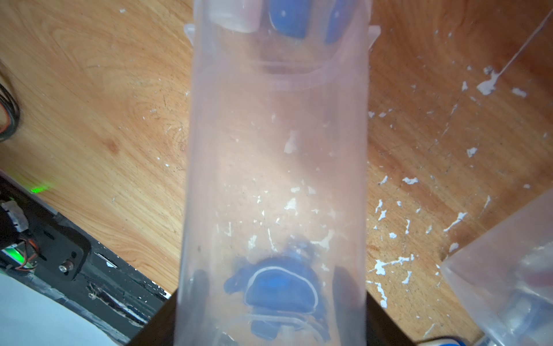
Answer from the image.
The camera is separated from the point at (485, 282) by 17cm.
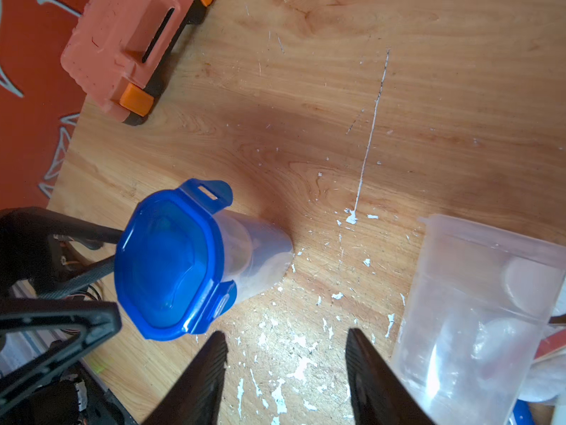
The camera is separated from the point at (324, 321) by 25cm.
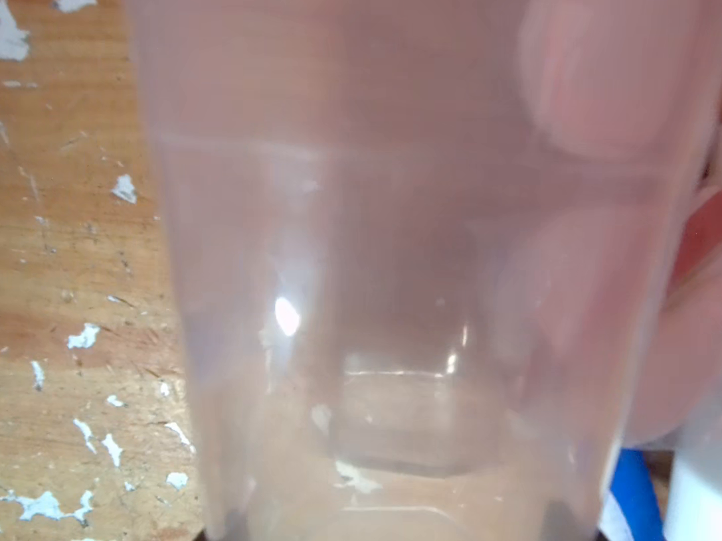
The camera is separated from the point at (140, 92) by 12cm.
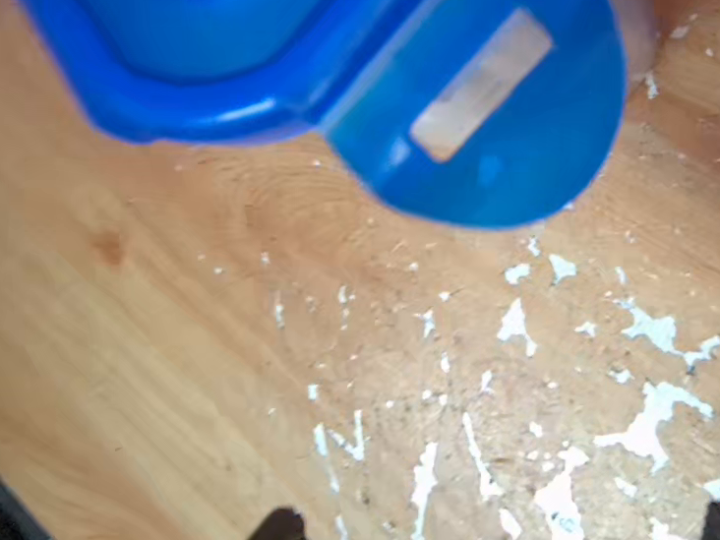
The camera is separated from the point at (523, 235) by 21cm.
